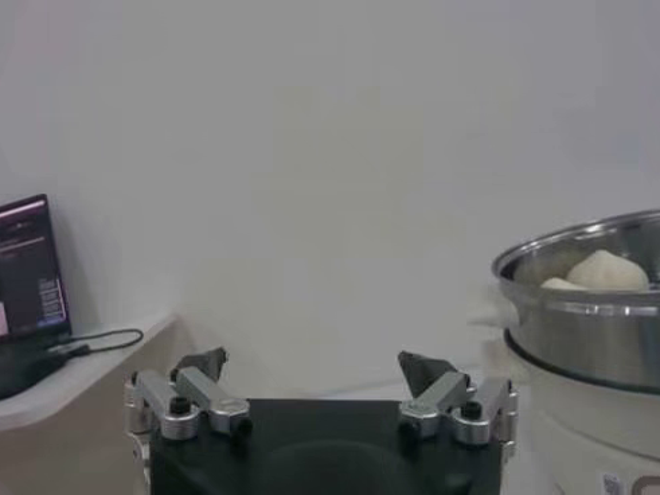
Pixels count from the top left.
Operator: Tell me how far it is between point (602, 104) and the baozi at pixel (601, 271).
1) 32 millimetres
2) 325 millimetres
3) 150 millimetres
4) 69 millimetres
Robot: 2
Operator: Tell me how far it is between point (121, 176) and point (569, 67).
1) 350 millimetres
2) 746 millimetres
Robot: 2
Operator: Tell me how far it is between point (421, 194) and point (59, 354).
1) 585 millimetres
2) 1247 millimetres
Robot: 1
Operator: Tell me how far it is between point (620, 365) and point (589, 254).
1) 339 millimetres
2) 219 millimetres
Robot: 2
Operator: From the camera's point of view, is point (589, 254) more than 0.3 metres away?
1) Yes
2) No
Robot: 1
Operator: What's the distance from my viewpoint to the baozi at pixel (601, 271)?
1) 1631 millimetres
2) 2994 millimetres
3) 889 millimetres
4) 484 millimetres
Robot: 4
